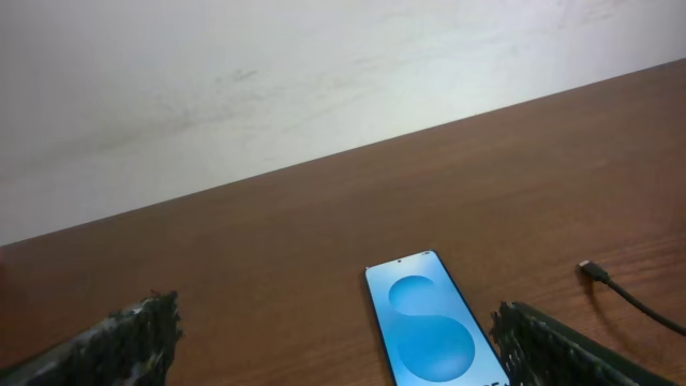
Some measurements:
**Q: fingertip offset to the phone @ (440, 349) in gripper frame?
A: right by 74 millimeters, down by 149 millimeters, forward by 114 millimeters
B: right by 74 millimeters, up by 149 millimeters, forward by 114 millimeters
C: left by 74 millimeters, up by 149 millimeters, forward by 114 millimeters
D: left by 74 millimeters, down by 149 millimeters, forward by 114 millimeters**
A

